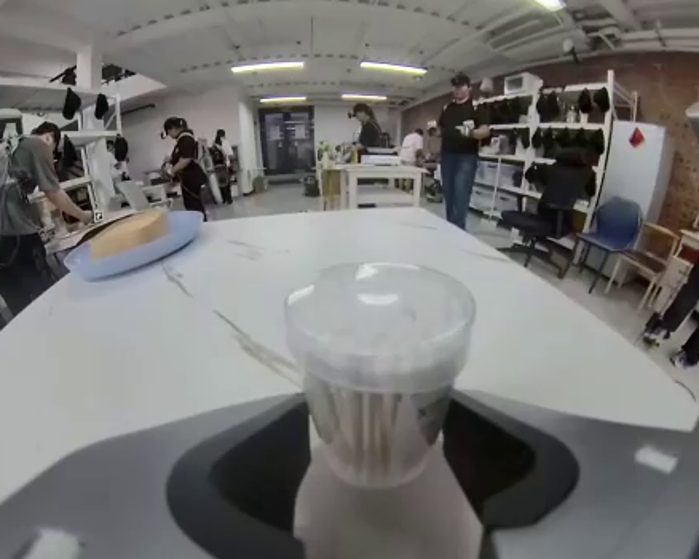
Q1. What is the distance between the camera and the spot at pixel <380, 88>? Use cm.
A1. around 506.6 cm

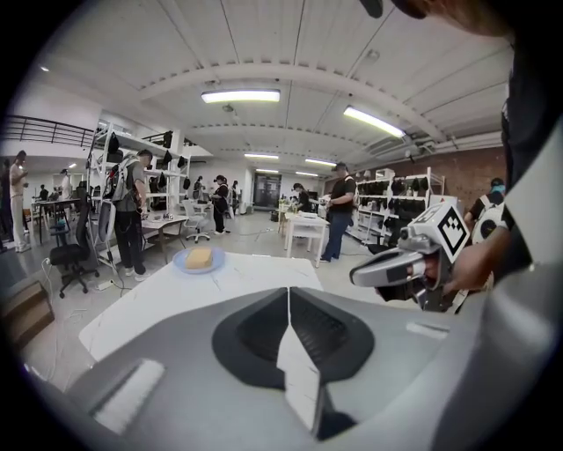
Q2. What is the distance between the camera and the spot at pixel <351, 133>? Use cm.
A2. around 271.2 cm

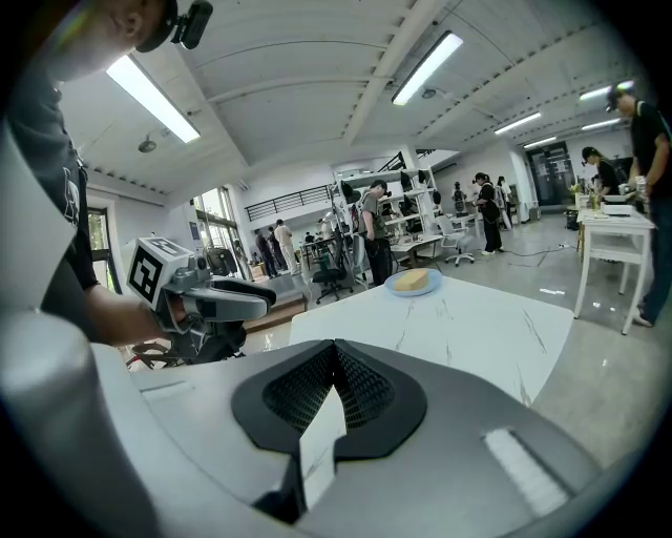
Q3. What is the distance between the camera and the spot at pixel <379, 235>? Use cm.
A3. around 186.2 cm

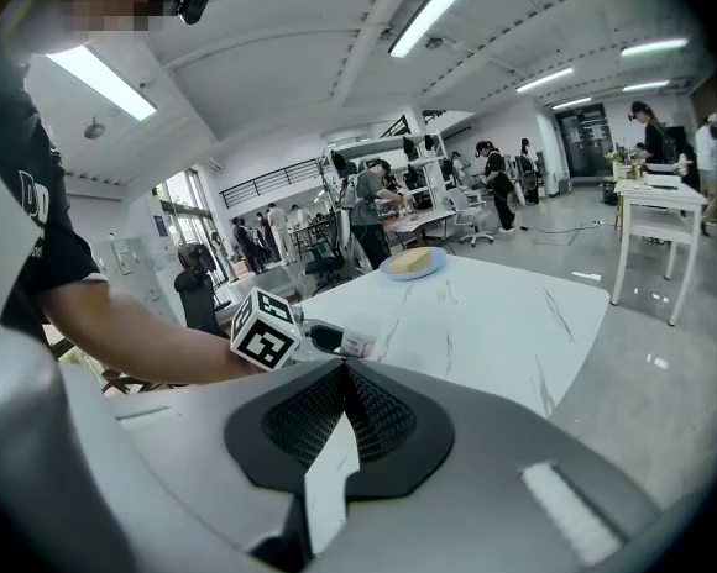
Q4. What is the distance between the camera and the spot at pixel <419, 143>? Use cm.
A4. around 273.0 cm

